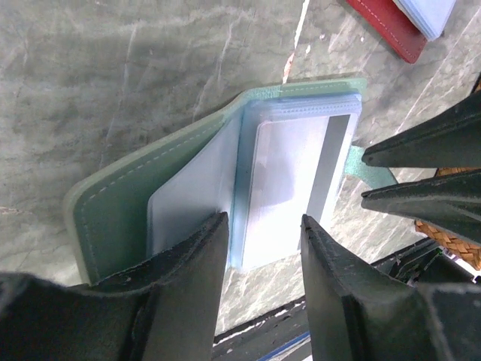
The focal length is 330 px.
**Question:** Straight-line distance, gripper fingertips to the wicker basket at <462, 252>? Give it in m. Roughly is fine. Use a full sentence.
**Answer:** The distance separating the wicker basket at <462, 252> from the fingertips is 0.28 m.

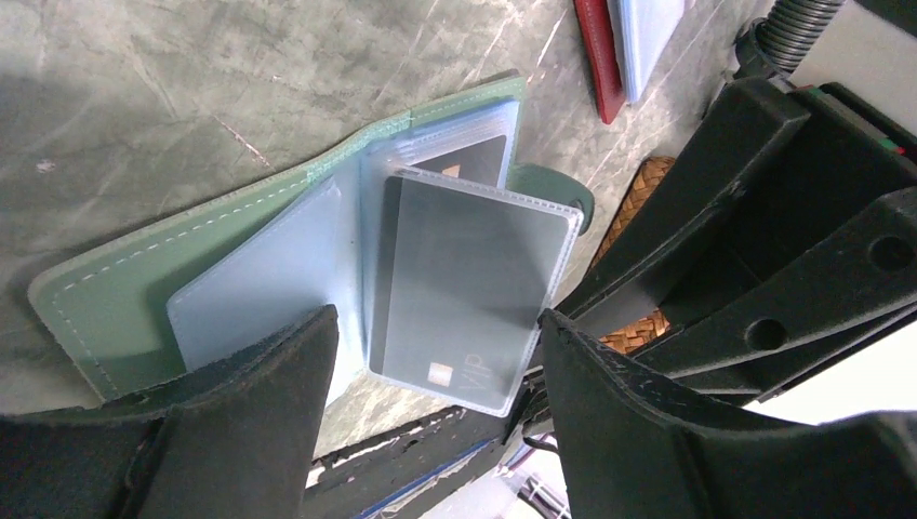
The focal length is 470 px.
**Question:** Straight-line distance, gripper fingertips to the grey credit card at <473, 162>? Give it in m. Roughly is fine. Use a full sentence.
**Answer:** The distance separating the grey credit card at <473, 162> from the fingertips is 0.06 m.

